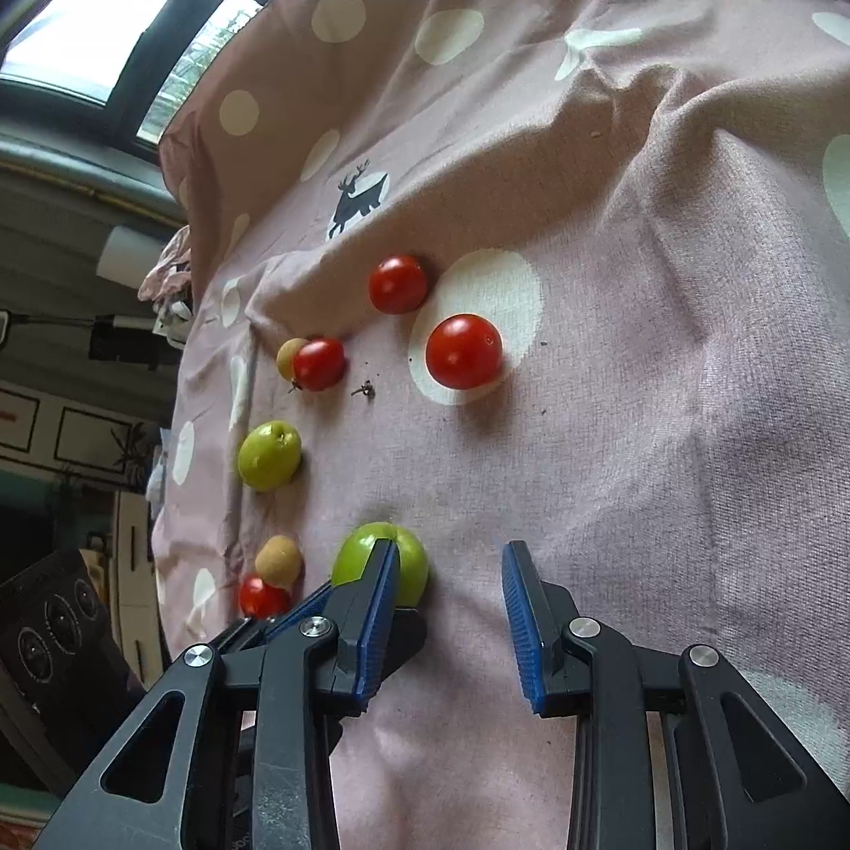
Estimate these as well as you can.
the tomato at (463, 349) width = 2.8 cm
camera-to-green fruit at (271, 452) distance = 19.9 cm
